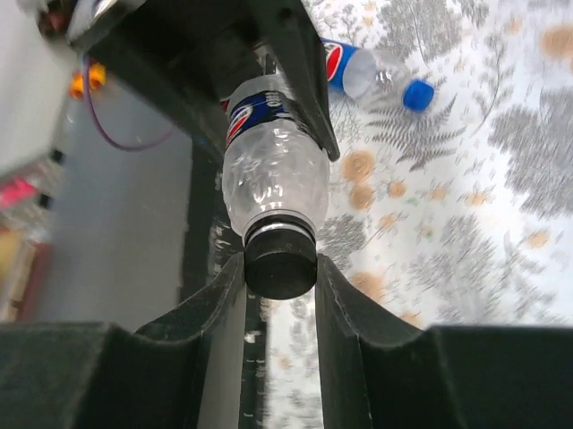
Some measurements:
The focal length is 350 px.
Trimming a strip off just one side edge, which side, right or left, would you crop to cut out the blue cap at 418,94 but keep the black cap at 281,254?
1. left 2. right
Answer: 2
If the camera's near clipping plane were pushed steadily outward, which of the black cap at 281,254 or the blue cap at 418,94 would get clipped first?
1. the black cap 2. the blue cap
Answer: 1
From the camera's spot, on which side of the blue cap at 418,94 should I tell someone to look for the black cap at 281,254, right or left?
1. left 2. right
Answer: 1
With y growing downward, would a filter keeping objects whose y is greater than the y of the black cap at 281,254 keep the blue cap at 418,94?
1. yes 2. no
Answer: 2
